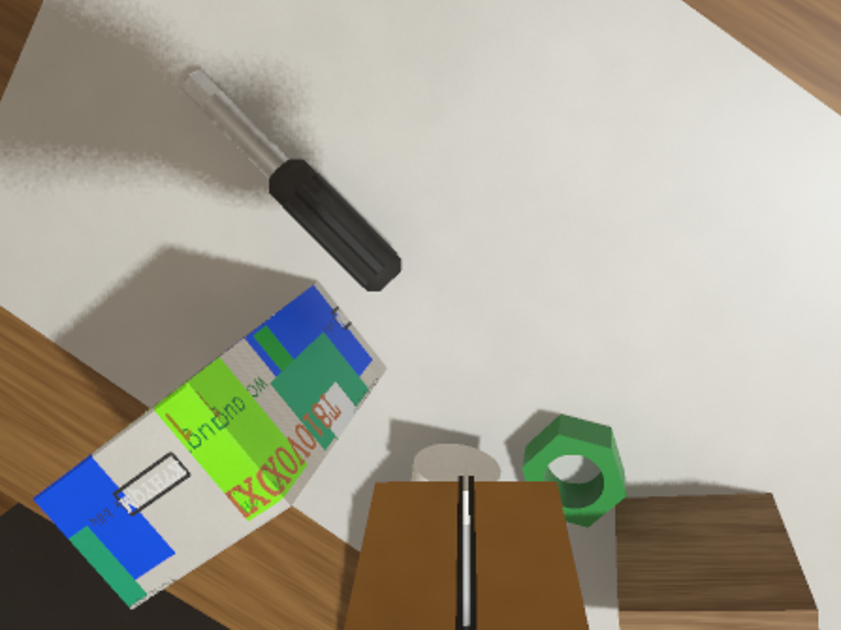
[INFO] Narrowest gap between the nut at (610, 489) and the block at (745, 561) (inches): 0.2
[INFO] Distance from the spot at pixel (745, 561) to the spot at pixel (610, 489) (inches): 1.9
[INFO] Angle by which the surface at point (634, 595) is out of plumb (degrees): 0
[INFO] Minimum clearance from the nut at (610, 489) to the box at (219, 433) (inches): 2.3
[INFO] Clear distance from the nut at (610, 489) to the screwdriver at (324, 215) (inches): 3.0
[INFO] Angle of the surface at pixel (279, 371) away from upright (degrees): 0
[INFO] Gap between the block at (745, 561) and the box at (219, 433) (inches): 3.8
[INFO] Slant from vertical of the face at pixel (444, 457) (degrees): 0
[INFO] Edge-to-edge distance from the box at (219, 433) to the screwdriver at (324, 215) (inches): 0.5
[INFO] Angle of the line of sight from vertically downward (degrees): 22
